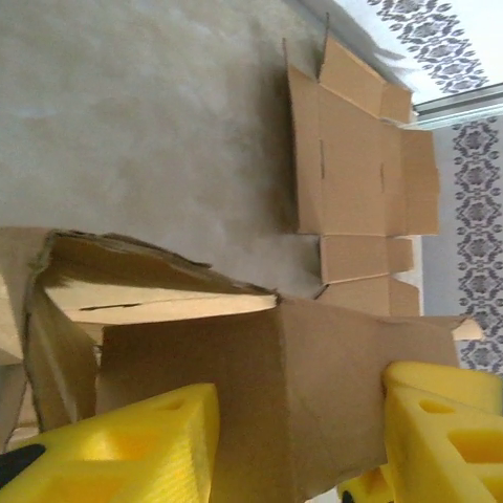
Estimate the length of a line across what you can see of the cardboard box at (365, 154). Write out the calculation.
Actual span ≈ 19.4 cm
Edge pixels: (358, 59), (371, 234)
Span in the image = √((371 - 358)² + (234 - 59)²) = 175 px
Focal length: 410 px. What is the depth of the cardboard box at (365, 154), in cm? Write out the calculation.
Distance from the camera = focal length · actual span / span in the image = 410 · 19.4 / 175 = 45.5 cm
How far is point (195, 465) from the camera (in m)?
0.075
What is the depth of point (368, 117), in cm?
49.1
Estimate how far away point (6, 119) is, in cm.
18.6
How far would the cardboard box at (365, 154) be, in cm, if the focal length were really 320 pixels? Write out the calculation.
Distance from the camera = focal length · actual span / span in the image = 320 · 19.4 / 175 = 35.5 cm
